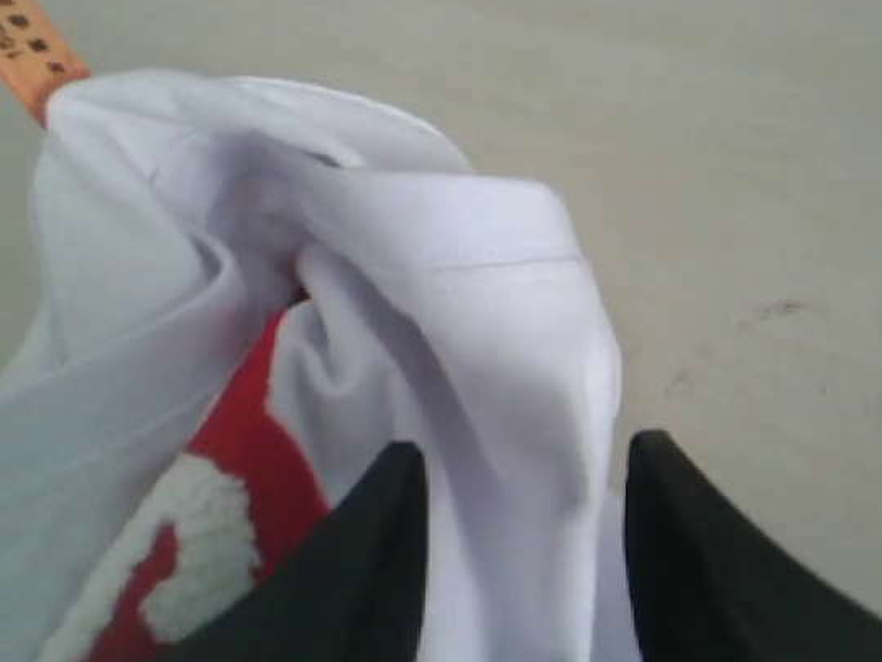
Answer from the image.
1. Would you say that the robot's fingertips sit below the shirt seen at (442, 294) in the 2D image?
Yes.
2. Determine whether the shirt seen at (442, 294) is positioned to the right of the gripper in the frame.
No
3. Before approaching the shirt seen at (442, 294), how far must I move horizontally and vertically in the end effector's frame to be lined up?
Go 15 millimetres left and 23 millimetres up.
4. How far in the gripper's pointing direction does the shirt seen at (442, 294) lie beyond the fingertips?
The shirt seen at (442, 294) is 28 millimetres ahead.
